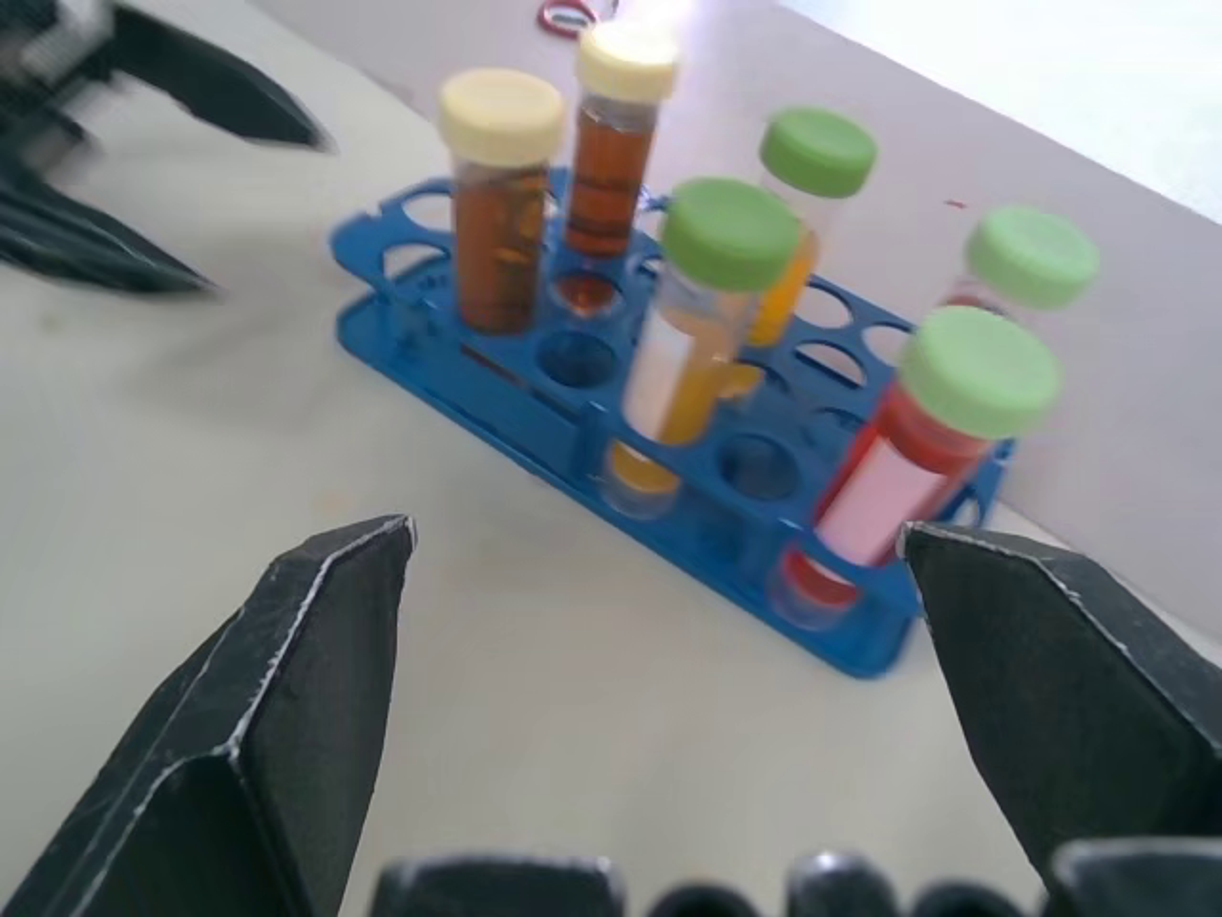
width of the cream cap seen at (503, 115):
1.3 inches
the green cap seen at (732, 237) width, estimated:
1.3 inches
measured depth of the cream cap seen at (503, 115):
7.9 inches
